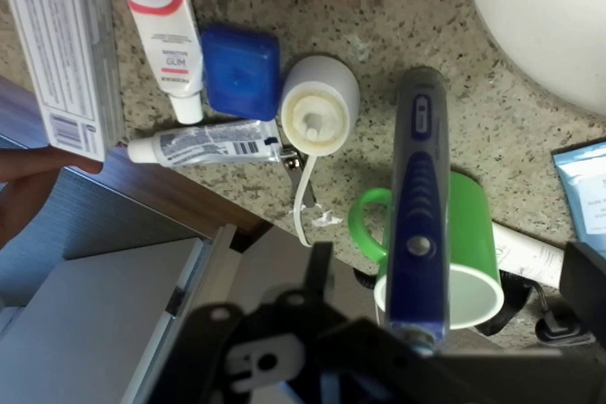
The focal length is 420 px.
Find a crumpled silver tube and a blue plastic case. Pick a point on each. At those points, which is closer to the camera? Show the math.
Crumpled silver tube: at (211, 143), depth: about 28.4 cm
Blue plastic case: at (239, 75), depth: about 23.6 cm
Depths: 23.6 < 28.4
Answer: blue plastic case
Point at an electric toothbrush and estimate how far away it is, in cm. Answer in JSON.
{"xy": [420, 190], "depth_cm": 18.0}
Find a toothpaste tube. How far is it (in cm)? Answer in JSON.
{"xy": [172, 52], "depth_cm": 23.6}
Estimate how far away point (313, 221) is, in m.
0.354
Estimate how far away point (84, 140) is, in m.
0.268
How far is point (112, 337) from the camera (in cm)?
181.4
